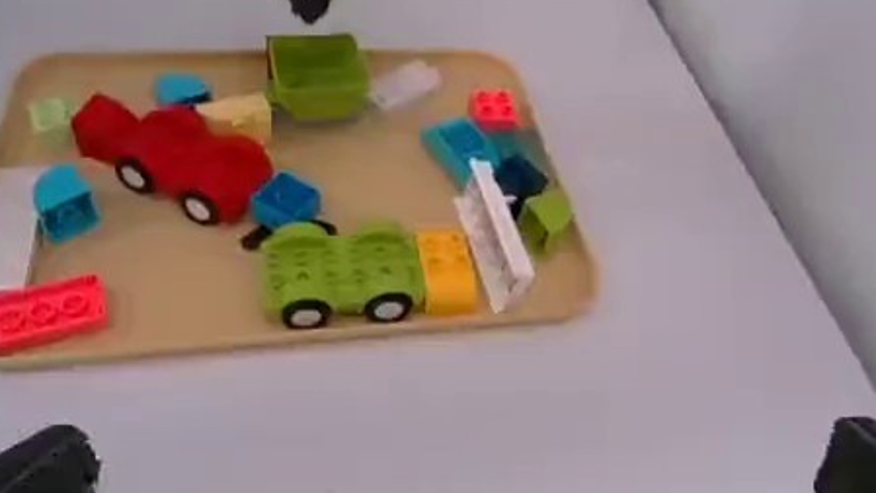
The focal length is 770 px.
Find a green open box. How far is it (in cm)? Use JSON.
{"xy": [317, 76], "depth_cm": 55.5}
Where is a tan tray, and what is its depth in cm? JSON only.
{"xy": [221, 340], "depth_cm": 43.2}
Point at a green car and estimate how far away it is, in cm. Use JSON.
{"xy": [342, 277], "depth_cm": 45.2}
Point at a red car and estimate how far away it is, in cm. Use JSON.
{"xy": [192, 164], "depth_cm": 48.3}
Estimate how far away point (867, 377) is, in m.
0.500
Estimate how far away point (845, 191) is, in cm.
54.9
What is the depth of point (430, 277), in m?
0.468
